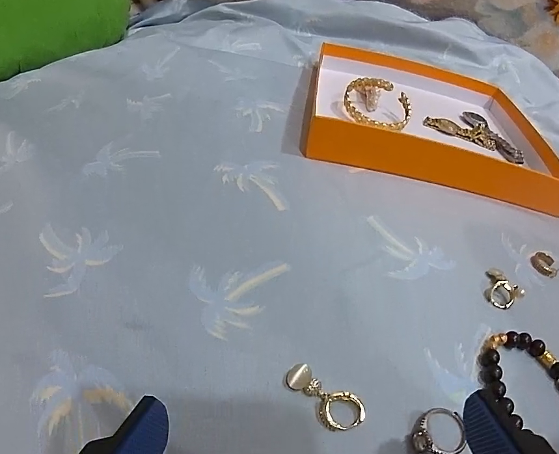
Need depth of the pearl earring at (500, 289) from the camera. Roughly is fine.
Around 19 cm.
Compute the depth of the orange tray at (442, 166) in camera coordinates. Roughly is fine.
I'd estimate 25 cm.
Who's closer to the camera, the gold drop earring at (331, 404) or the spot at (58, 223)?
The gold drop earring at (331, 404) sits closer.
What's the depth to the spot at (343, 214)? Roughly is fine.
Around 22 cm.
Is the spot at (305, 451) in excess of 20 cm from the lens? Reply YES or NO.
NO
